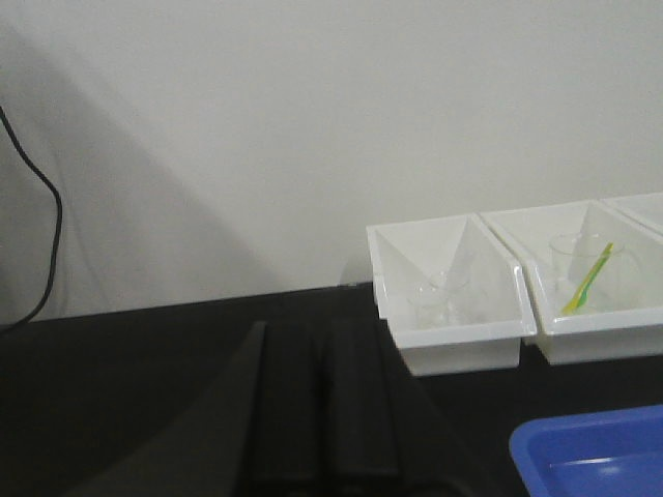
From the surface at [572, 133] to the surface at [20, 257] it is 0.859 m.
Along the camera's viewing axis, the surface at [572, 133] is 0.723 m out.
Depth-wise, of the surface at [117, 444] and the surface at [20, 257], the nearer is the surface at [117, 444].
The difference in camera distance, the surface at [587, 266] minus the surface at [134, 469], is 0.498 m.
